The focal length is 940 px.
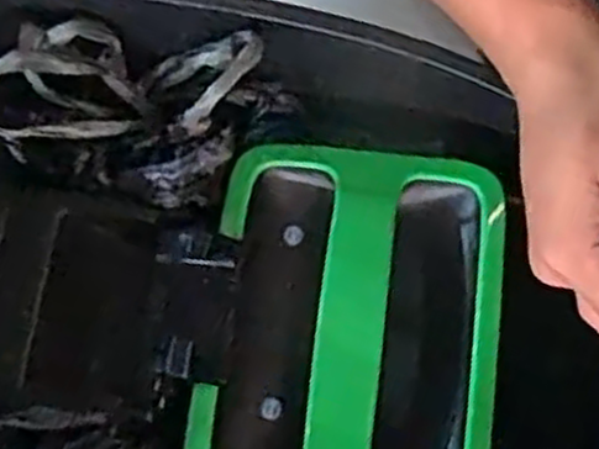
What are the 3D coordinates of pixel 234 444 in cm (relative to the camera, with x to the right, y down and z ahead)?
(-2.8, 10.2, 45.5)

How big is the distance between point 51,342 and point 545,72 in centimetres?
27.9

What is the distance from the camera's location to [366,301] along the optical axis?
0.448 metres

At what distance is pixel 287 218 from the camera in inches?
19.07

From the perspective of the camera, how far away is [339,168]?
471 millimetres

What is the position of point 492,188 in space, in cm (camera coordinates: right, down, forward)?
(9.7, -1.8, 45.9)

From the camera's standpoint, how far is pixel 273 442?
1.483 feet

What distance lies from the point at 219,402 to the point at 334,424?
0.058 m

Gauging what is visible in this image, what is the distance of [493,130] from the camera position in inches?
19.96

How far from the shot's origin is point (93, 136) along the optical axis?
0.470 m

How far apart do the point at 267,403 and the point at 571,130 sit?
220mm

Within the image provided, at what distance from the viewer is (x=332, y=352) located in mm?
444

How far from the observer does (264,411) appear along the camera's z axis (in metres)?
0.459

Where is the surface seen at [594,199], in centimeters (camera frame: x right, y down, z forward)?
(9.8, -0.8, 30.0)

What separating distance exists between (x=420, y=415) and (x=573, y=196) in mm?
193

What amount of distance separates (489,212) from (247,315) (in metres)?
0.130

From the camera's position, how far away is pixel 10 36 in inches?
17.73
